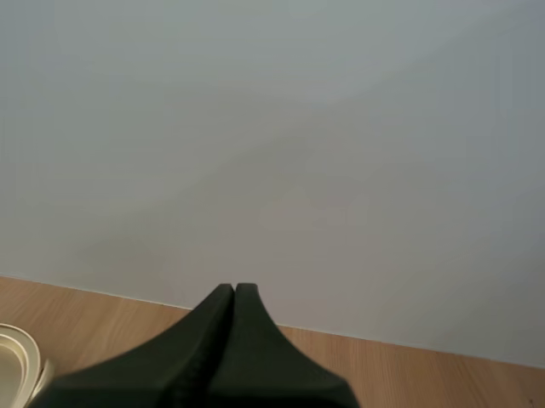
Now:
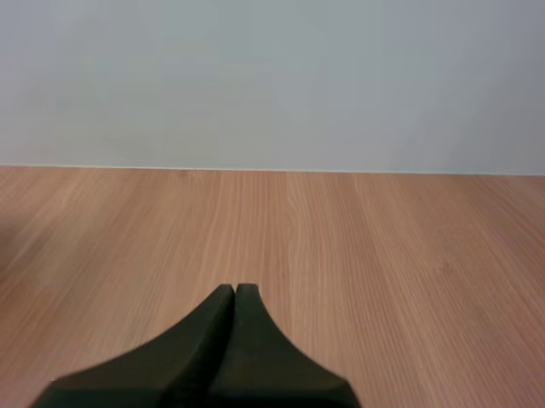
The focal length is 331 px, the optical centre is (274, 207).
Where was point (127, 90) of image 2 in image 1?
[170, 256]
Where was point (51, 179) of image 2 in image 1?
[96, 309]
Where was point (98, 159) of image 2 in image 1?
[137, 293]
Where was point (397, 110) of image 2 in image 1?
[393, 302]
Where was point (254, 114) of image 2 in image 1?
[271, 286]
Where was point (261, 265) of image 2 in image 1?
out of view
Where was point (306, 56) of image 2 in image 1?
[320, 258]
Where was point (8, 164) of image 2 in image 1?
[63, 284]
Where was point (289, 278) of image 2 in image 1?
out of view
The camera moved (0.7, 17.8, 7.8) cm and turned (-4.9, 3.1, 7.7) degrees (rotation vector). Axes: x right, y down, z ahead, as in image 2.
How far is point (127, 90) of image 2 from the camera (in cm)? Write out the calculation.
Same point in image 1: (170, 256)
Lens distortion: small
With the camera's turn undone = (170, 256) rotated by (4.9, -3.1, -7.7) degrees = (157, 243)
Disparity in y = 243 - 90 = 153 px
Pixels from centre = 243 - 207 = 36 px
Depth = (focal length × move down - pixels from centre × move ahead) / disparity = (331 × 17.8 - 36 × 7.8) / 153 = (5891.8 - 280.8) / 153 = 5611 / 153 = 36.7 cm
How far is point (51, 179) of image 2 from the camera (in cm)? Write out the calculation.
Same point in image 1: (96, 309)
Lens distortion: small
With the camera's turn undone = (96, 309) rotated by (4.9, -3.1, -7.7) degrees = (91, 305)
Disparity in y = 305 - 179 = 126 px
Pixels from centre = 305 - 207 = 98 px
Depth = (focal length × move down - pixels from centre × move ahead) / disparity = (331 × 17.8 - 98 × 7.8) / 126 = (5891.8 - 764.4) / 126 = 5127.4 / 126 = 40.7 cm
